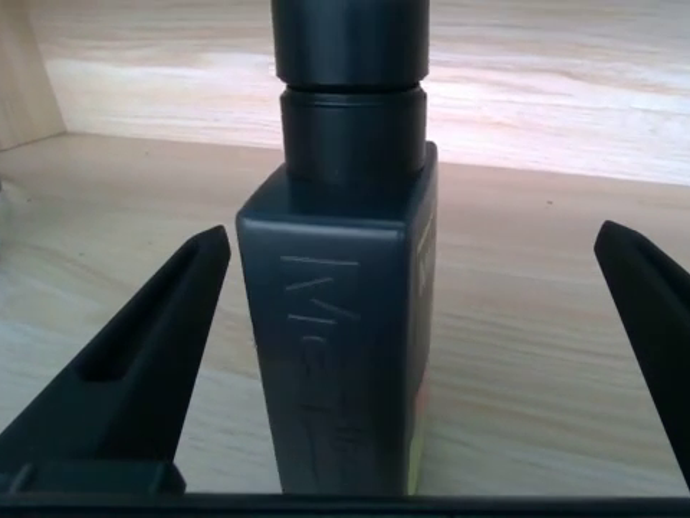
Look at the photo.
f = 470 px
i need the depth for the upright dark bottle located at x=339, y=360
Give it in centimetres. 9.5 cm
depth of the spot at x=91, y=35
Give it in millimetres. 475 mm
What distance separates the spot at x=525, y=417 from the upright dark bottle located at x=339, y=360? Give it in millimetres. 104 mm
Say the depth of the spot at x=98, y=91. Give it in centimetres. 51.3 cm
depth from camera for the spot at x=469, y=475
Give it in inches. 5.8 in
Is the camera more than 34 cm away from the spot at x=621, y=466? no
